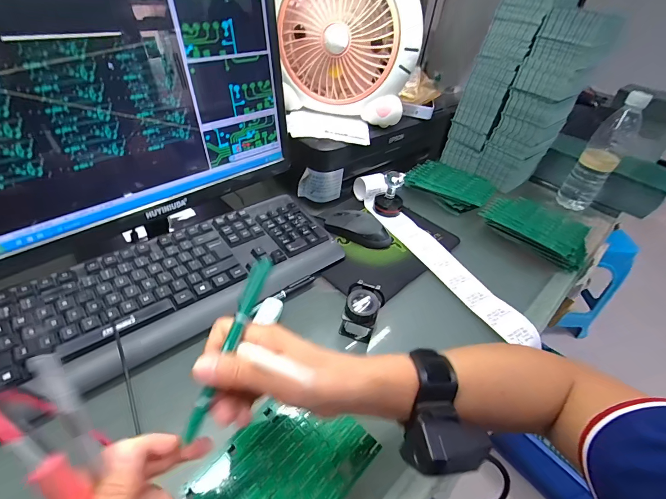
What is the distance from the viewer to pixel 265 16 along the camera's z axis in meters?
0.455

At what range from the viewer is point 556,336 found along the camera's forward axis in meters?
1.368

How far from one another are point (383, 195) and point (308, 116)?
20.0 cm

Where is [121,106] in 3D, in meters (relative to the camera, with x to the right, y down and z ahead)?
(-0.241, -0.163, 0.380)

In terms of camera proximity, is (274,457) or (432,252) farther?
(432,252)

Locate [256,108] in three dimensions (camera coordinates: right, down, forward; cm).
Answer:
(-11.5, -21.2, 50.3)

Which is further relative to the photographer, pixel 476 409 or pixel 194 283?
pixel 194 283

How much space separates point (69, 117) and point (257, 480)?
0.404 meters

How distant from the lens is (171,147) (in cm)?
65.9

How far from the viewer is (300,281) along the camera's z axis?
469mm

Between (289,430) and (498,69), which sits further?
(498,69)

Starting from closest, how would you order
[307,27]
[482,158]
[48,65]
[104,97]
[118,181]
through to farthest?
[48,65] → [104,97] → [307,27] → [118,181] → [482,158]

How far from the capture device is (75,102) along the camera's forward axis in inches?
13.80

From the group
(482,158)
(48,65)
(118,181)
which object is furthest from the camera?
(482,158)

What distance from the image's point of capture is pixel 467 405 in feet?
0.962

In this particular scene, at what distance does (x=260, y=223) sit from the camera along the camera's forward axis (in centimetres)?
51.3

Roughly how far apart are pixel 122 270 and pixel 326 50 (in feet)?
1.461

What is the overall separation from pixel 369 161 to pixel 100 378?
0.528m

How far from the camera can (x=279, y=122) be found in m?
0.540

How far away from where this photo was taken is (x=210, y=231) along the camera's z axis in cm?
48.6

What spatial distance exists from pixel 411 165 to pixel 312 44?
12.37 inches

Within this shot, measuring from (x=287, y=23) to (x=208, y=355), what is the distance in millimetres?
566

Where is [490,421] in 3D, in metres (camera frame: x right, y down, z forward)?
(0.137, 0.149, 0.291)
